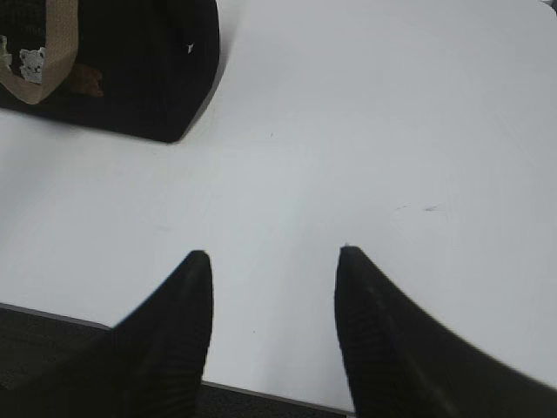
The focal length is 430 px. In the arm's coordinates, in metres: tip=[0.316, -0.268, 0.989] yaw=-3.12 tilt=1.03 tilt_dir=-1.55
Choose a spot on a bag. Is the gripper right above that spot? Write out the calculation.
Bag: at (131, 70)
Spot straight below the gripper: (269, 403)
Error right in the image: about -0.119 m
Error up in the image: about 0.252 m
Image right, in the arm's axes = (cos(yaw), sin(yaw)) = (cos(-3.12), sin(-3.12)) = (-1.000, -0.022)
Image up, in the arm's axes = (-sin(yaw), cos(yaw)) = (0.022, -1.000)
Move = error right * image right + error up * image up = -0.119 * (-1.000, -0.022) + 0.252 * (0.022, -1.000) = (0.125, -0.249) m
New position = tip + move = (0.316, -0.268) + (0.125, -0.249) = (0.441, -0.517) m
Distance to move = sqrt(0.125^2 + (-0.249)^2) = 0.279 m
Lined up (within 0.02 m)? 0.279 >= 0.02, so no
